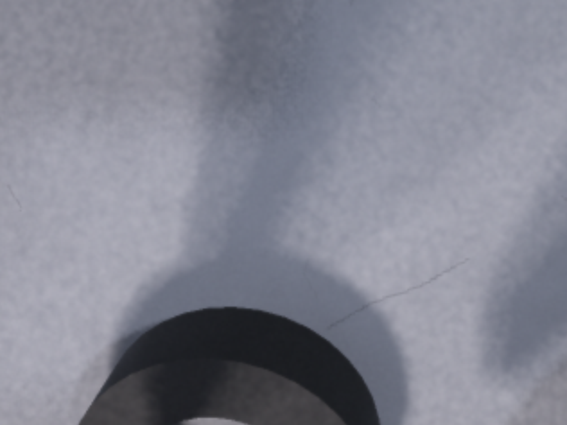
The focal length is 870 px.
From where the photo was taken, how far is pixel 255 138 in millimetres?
146

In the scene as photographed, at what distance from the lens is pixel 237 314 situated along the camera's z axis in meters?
0.155

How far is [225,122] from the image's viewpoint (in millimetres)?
146

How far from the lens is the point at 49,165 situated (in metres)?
0.153

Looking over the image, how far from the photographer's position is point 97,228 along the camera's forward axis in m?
0.156

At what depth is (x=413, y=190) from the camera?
145mm

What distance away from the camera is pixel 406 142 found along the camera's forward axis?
0.142 meters

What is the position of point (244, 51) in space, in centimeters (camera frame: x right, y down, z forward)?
(-0.6, -2.6, 14.1)

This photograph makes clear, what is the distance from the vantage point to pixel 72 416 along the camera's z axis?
171mm

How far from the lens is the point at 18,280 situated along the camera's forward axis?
0.162m
